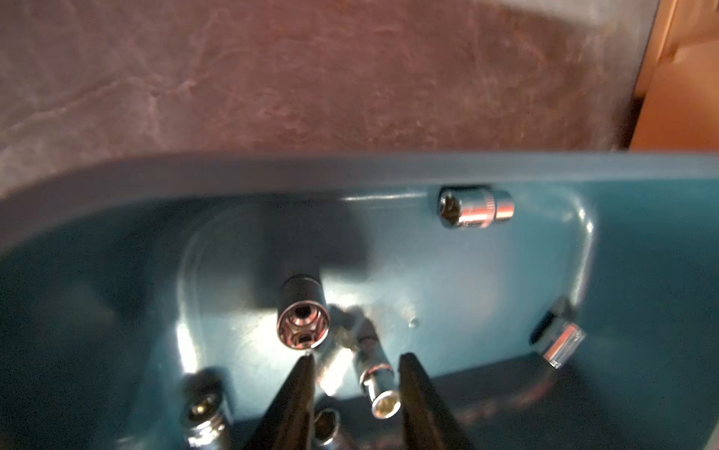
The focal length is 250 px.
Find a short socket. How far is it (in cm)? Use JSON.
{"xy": [476, 206], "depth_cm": 10.8}
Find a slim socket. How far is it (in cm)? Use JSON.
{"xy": [379, 386], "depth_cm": 10.4}
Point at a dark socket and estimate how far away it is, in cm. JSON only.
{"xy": [303, 315], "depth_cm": 9.4}
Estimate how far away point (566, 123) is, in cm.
13.0
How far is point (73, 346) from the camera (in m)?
0.061
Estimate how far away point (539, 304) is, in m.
0.154
